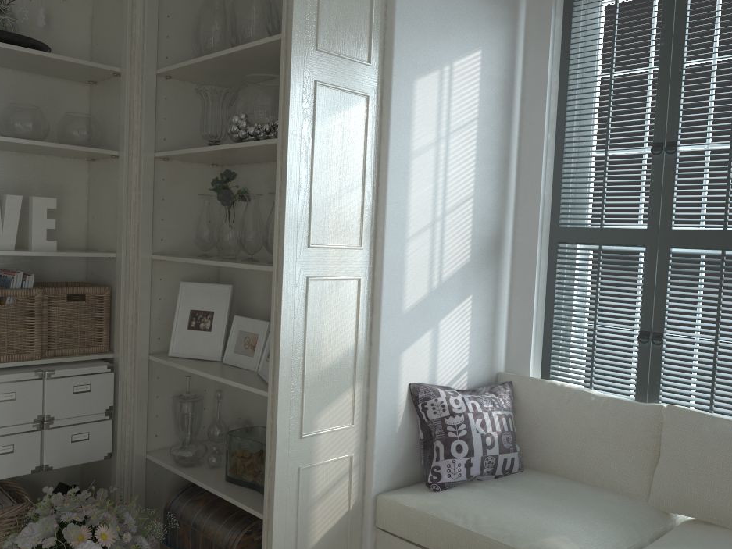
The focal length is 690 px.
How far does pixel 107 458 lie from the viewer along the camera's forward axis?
2727mm

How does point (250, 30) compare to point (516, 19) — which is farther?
point (516, 19)

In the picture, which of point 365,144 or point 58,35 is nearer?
point 365,144

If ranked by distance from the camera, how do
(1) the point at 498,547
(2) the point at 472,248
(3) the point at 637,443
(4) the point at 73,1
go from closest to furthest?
(1) the point at 498,547 < (3) the point at 637,443 < (2) the point at 472,248 < (4) the point at 73,1

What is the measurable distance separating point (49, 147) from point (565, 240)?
6.59ft

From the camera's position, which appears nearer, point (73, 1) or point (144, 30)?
point (144, 30)

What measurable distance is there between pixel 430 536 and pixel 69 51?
241 cm

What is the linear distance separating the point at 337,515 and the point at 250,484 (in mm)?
354

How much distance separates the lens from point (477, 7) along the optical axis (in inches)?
104

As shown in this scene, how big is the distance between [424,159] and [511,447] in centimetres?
111

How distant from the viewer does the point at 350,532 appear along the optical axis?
2378 millimetres

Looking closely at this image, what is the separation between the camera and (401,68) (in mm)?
2357

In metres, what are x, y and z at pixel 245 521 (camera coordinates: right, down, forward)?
(-0.42, 0.87, 2.42)

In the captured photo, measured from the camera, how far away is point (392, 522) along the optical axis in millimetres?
2346

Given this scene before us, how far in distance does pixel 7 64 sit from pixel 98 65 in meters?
0.36

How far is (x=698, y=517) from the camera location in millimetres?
2245

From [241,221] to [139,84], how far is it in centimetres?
72

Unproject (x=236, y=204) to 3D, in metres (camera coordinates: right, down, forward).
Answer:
(-0.51, -0.27, 2.69)

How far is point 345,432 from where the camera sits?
2335mm

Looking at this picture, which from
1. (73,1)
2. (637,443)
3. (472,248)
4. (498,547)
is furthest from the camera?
(73,1)

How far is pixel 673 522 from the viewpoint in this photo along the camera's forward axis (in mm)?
2305

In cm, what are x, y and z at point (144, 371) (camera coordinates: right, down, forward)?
(-90, 39, 278)

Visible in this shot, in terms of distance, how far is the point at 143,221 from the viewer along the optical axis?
2.74 m
